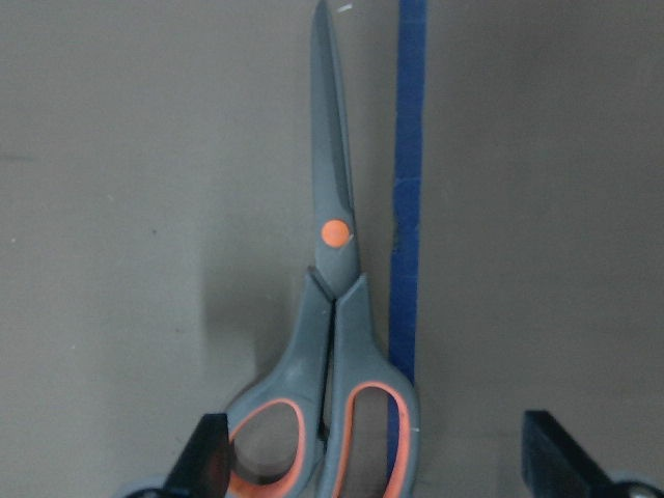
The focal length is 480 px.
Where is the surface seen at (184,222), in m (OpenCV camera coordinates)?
(-0.057, -0.010, 0.179)

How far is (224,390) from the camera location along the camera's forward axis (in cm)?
18.6

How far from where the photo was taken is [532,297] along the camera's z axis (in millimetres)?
180

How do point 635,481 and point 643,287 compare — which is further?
point 643,287

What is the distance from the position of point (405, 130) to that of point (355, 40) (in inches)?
1.41

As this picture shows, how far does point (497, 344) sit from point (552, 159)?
7.2 cm

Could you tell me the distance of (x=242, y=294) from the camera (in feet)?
0.596

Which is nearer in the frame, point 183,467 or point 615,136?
point 183,467

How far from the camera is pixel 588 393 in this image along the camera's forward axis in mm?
184

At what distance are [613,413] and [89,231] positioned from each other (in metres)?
0.212

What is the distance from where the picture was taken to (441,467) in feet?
0.620

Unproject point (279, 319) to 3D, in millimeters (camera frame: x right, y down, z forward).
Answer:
(-22, 27, 183)

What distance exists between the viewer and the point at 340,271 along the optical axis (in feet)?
0.579

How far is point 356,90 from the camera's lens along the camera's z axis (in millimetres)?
172

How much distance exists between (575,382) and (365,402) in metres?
0.081

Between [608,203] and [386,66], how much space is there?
0.095m

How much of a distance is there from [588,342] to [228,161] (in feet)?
0.497

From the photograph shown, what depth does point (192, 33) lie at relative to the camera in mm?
170

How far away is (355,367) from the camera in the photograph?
0.582 feet

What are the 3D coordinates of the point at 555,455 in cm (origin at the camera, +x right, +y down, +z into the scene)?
(5.2, 4.9, 11.4)

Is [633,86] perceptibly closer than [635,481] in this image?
No
